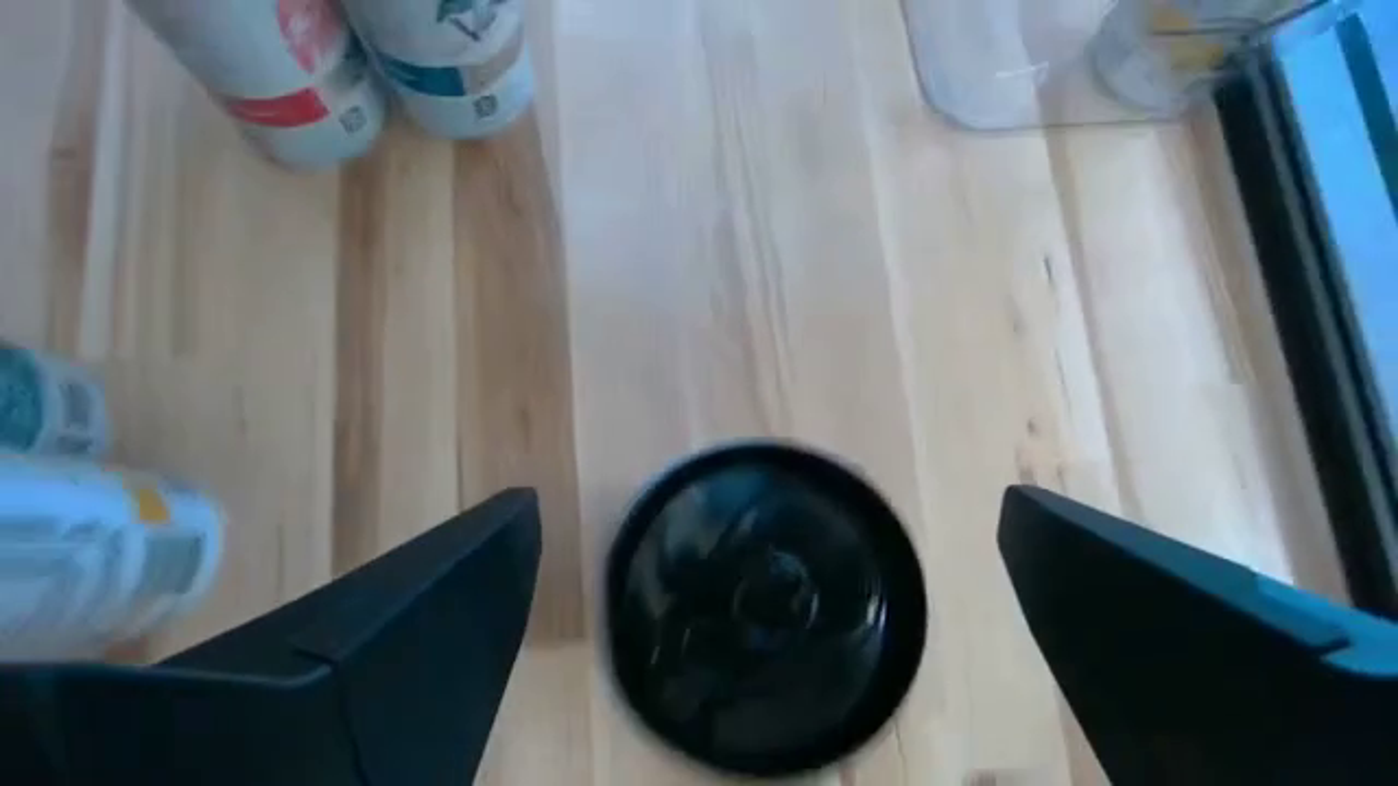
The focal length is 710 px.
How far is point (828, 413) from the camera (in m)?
0.29
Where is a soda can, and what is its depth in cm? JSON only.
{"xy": [110, 531], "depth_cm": 19.0}
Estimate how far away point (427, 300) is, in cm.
27.6
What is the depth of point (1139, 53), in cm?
31.7
